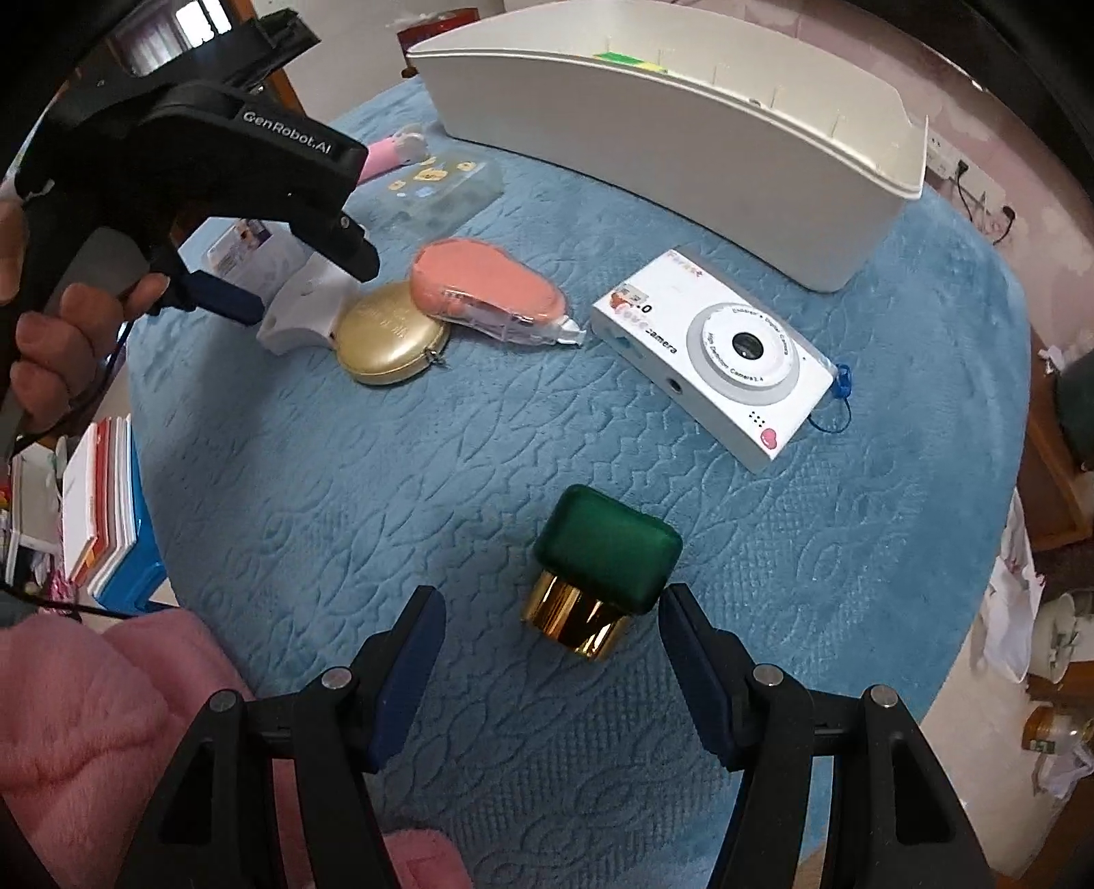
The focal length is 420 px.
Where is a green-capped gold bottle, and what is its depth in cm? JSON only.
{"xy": [604, 568], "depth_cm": 10.8}
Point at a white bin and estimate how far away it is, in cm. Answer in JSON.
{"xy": [683, 151], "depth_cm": 14.2}
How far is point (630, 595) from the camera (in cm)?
10.6
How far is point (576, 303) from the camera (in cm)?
17.3
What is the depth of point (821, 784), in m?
0.110
